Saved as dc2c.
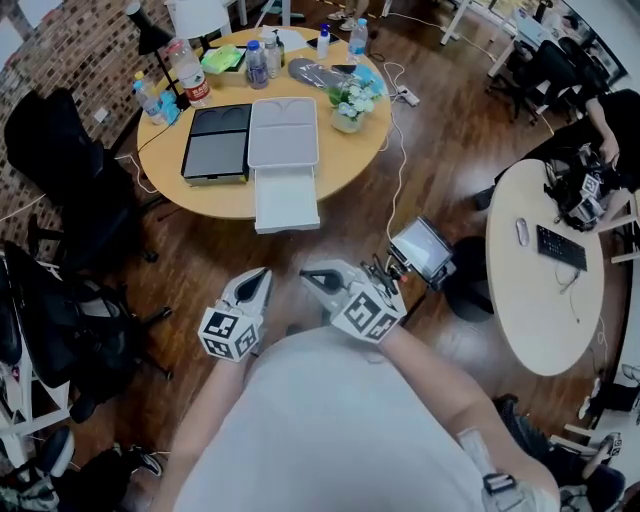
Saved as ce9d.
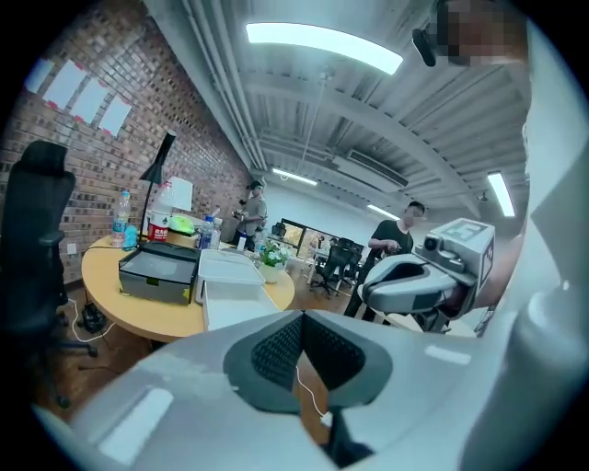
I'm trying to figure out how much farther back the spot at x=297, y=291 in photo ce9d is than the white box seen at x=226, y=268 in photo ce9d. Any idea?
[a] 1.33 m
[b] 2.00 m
[b] 2.00 m
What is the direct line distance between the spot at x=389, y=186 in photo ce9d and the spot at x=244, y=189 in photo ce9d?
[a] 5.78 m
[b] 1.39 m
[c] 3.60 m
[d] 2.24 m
[c] 3.60 m
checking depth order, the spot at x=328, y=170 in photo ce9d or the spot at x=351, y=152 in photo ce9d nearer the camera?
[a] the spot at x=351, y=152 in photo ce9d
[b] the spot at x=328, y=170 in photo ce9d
[a] the spot at x=351, y=152 in photo ce9d
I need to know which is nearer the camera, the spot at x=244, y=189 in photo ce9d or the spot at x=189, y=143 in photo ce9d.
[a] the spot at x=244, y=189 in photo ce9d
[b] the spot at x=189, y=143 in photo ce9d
[b] the spot at x=189, y=143 in photo ce9d
